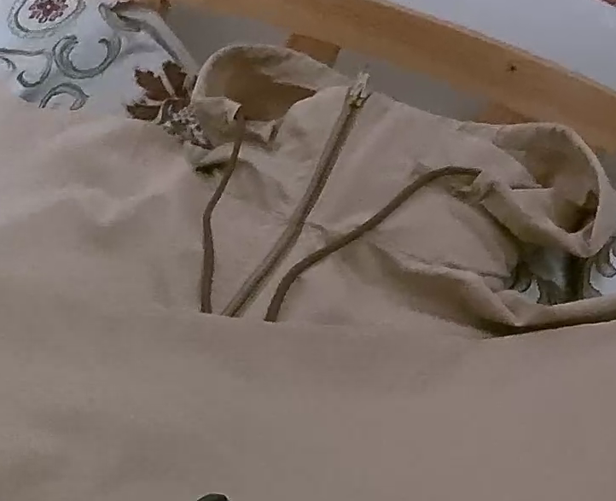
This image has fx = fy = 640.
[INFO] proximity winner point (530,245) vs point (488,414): point (488,414)
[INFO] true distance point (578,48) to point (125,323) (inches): 19.8
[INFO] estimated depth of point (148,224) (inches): 15.0
